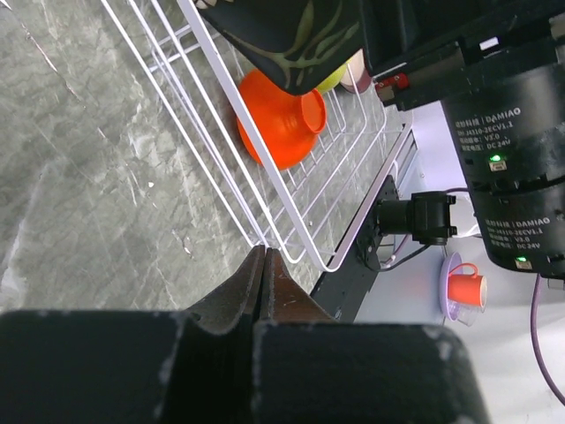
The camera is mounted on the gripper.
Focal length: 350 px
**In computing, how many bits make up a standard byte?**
Eight bits

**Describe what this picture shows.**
A robot's gripper is over a grey surface beside a white wire rack holding dishes, with another black robotic arm and an orange mug off to the right.

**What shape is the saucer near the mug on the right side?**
The saucer is round.

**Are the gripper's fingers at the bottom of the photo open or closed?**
They are closed.

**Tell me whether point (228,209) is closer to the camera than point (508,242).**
no

